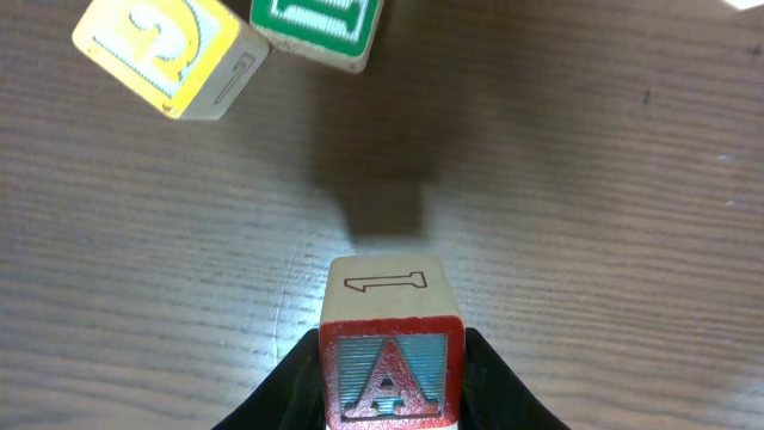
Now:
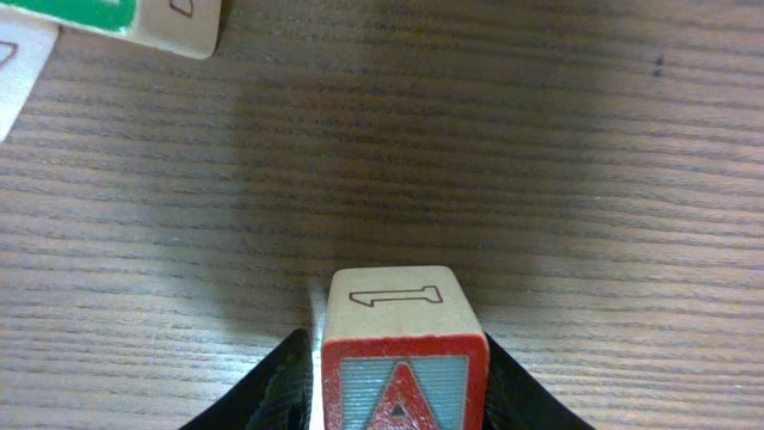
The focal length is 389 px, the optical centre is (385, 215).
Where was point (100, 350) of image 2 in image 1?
[254, 267]
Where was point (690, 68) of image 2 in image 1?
[667, 99]
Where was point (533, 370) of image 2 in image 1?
[553, 306]
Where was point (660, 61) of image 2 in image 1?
[648, 92]
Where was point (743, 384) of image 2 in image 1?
[702, 328]
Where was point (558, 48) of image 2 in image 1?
[582, 81]
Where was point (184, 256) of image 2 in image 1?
[324, 203]
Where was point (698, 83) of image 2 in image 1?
[673, 109]
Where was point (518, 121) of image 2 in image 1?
[554, 126]
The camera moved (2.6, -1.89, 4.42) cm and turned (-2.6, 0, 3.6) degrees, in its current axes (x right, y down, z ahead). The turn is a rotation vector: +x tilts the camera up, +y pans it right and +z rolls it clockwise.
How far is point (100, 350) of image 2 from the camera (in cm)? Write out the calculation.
In image 1: (254, 267)
Lens distortion: small
Without the rotation = (254, 267) rotated by (2.6, 0, -3.6) degrees = (258, 257)
Shift in x = 258 - 100 = 158 px
Pixels from centre = 258 - 385 = -127 px
Depth = (focal length * move right - pixels from centre * move ahead) / shift = (389 * 2.6 - (-127) * 4.42) / 158 = (1011.4 - (-561.34)) / 158 = 1572.74 / 158 = 10.0 cm
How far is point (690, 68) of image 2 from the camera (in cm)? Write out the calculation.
In image 1: (667, 99)
Lens distortion: small
Without the rotation = (667, 99) rotated by (2.6, 0, -3.6) degrees = (663, 62)
Shift in x = 663 - 690 = -27 px
Pixels from centre = 663 - 385 = 278 px
Depth = (focal length * move right - pixels from centre * move ahead) / shift = (389 * 2.6 - 278 * 4.42) / (-27) = (1011.4 - 1228.76) / (-27) = -217.36 / (-27) = 8.1 cm
